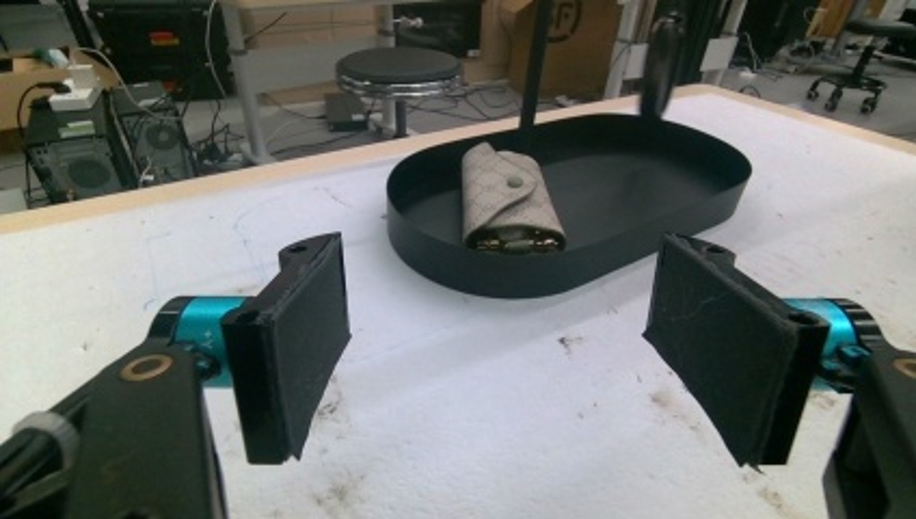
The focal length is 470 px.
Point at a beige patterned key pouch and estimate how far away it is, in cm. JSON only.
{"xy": [513, 225], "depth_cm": 27.9}
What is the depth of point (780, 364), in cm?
7.1
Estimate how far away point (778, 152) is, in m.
0.460
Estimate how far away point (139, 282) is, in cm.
26.6
